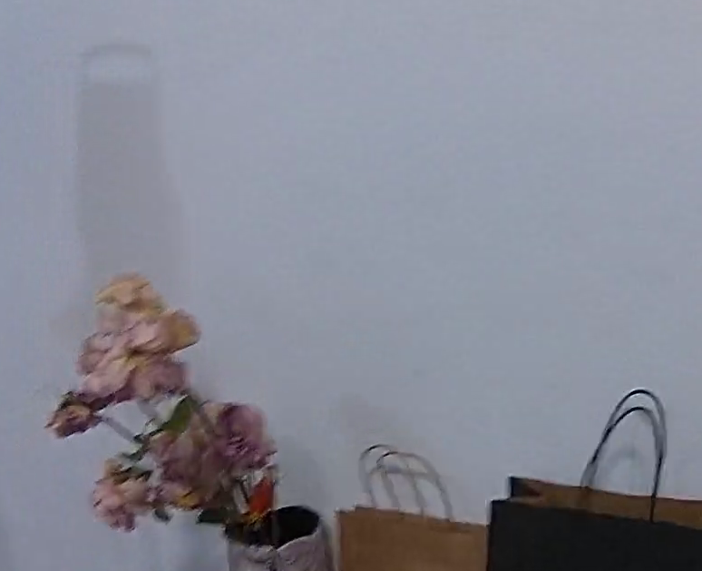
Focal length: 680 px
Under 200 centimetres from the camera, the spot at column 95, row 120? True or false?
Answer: True.
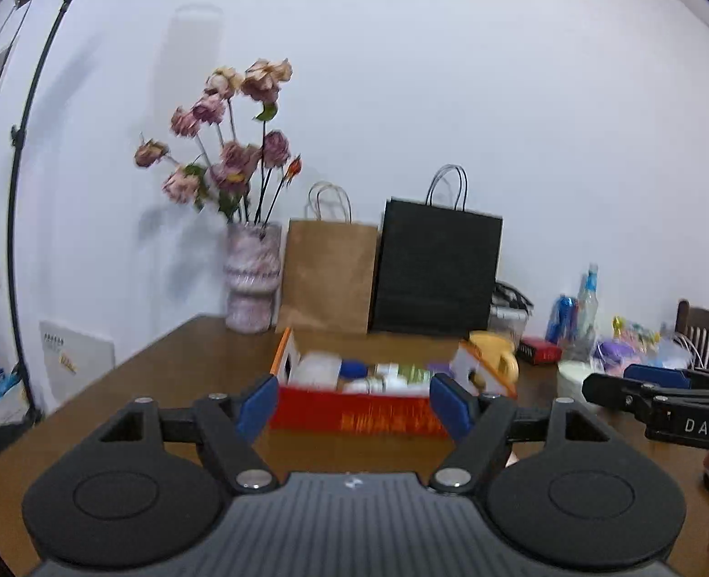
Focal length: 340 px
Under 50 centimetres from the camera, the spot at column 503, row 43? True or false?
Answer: False.
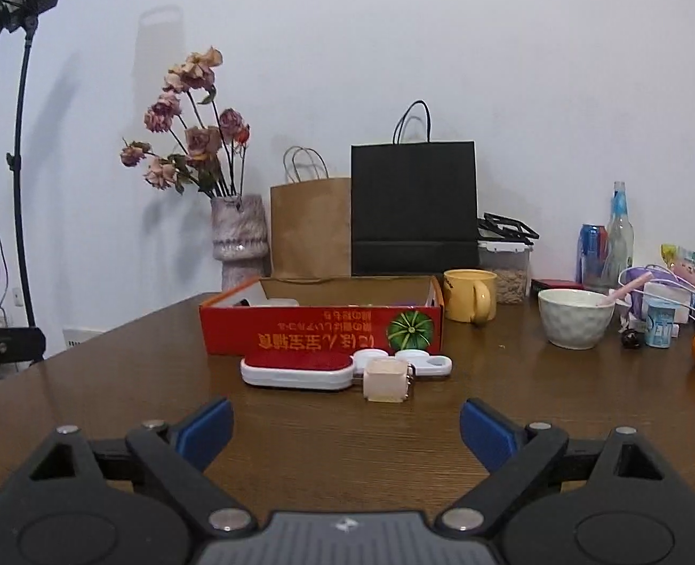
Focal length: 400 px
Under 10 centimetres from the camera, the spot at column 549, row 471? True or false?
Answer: True.
